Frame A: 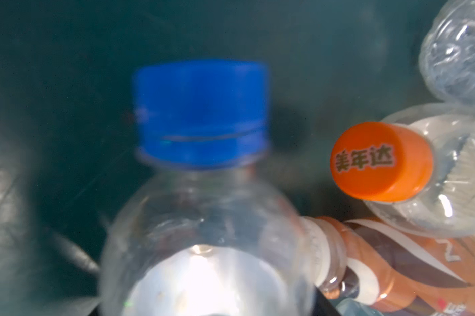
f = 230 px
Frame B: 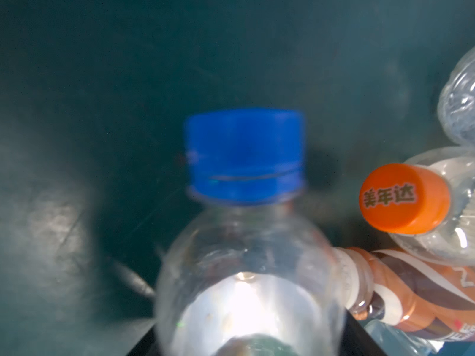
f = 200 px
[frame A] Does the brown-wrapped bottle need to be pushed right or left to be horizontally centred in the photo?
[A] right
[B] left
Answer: [B] left
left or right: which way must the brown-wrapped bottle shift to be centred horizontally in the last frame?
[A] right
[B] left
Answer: [B] left
